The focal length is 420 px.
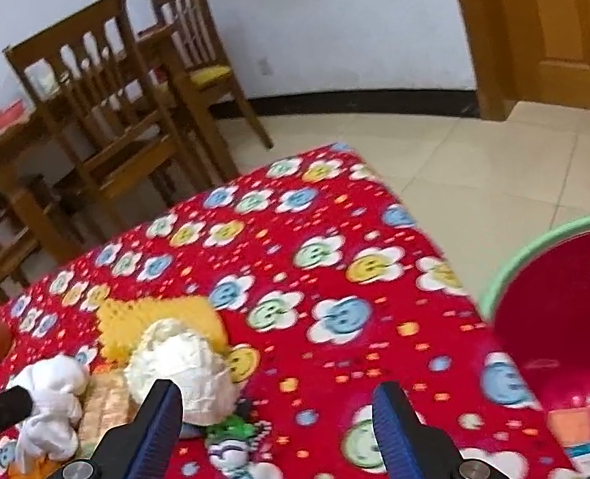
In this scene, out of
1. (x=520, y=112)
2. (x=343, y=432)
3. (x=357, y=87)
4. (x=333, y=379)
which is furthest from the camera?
(x=357, y=87)

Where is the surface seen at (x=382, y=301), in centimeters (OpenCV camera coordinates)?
(5.3, 3.7, 24.9)

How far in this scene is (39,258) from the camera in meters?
2.08

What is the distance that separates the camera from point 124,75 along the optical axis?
1.17 metres

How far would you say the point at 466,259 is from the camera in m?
1.02

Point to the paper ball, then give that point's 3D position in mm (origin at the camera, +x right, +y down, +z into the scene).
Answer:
[181, 366], at (-51, 57, 180)

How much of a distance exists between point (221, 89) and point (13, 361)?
155.0 centimetres

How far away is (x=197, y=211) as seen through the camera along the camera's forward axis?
17.34 inches

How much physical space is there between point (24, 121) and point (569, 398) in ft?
4.40

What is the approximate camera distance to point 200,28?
1.67m

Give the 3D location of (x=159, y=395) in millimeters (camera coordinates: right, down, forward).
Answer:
(-34, 39, 98)

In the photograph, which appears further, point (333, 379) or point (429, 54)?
point (429, 54)

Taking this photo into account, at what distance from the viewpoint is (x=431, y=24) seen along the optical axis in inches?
55.66

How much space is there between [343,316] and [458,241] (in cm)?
93.0

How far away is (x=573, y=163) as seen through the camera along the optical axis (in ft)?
3.76

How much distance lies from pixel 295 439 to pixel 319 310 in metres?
0.09

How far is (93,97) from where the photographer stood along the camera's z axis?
1.10m

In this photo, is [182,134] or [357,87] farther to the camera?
[357,87]
